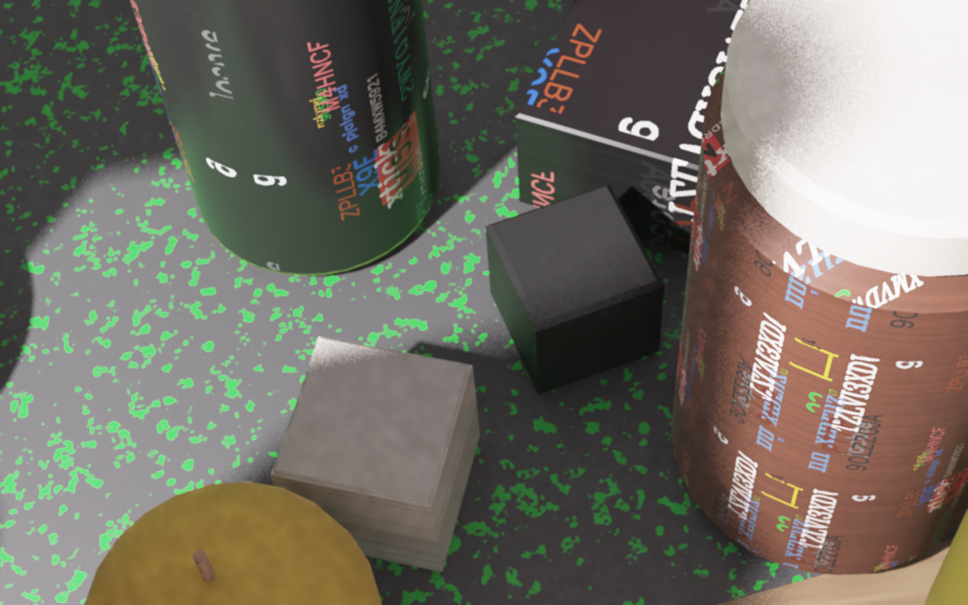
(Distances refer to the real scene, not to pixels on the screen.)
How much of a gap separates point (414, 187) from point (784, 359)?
0.459 ft

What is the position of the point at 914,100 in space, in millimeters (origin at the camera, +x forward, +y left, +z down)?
(277, -73, -34)

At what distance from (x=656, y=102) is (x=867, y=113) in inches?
5.28

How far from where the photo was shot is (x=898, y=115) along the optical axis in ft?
0.90

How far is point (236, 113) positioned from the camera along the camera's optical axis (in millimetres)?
370

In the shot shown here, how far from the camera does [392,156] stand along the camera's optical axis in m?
0.40

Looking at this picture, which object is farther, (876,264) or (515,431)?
(515,431)

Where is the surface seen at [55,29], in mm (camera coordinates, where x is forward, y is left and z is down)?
(480, 125, -80)

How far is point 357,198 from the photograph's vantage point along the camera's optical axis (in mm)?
402

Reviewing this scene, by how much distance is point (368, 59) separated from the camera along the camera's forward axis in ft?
1.20

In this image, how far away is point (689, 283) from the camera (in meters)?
0.34

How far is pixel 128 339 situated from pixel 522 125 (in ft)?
0.38

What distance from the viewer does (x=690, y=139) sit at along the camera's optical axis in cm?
40.1

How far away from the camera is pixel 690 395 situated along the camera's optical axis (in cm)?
35.5

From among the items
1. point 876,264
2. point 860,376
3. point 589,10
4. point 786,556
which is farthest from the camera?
point 589,10

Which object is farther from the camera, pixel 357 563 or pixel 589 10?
pixel 589 10

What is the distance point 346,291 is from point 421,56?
0.225 feet
